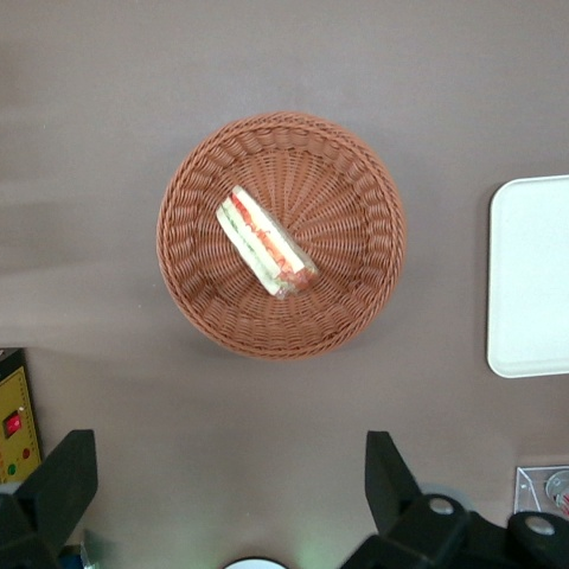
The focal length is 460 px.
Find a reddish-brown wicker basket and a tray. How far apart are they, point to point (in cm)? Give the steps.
Reddish-brown wicker basket: at (308, 171), depth ≈ 56.1 cm
Tray: at (567, 234), depth ≈ 58.5 cm
Difference in the image plane ≈ 34.1 cm
Depth difference = 58.5 - 56.1 = 2.4 cm
Distance = √(difference in the image plane² + depth difference²) = √(34.1² + 2.4²) = 34.2 cm
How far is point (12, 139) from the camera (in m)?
0.572
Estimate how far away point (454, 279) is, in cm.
60.3
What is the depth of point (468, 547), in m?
0.097
